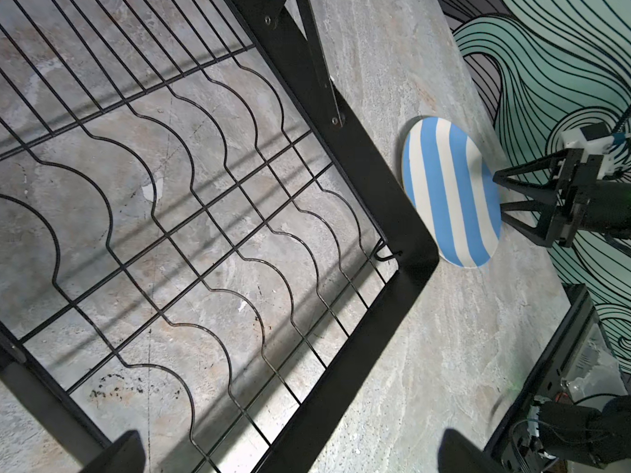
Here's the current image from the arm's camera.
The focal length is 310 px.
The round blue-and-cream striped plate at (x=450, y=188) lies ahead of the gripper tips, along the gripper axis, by 36.3 centimetres.
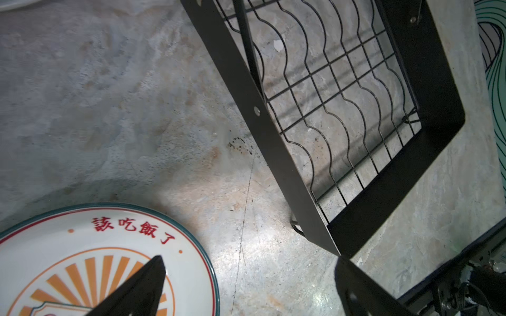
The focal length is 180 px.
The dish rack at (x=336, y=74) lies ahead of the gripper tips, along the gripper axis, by 20.9 centimetres.
